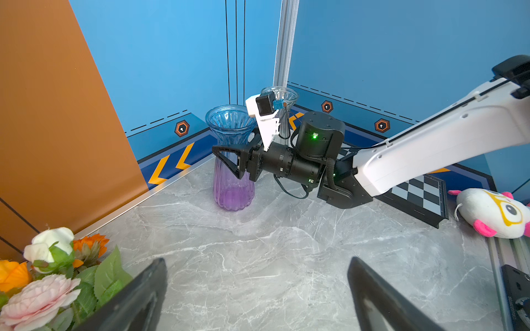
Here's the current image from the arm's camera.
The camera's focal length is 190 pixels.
How far apart are the jaw tips and the vase located at (232, 195), in mm? -> 343 mm.
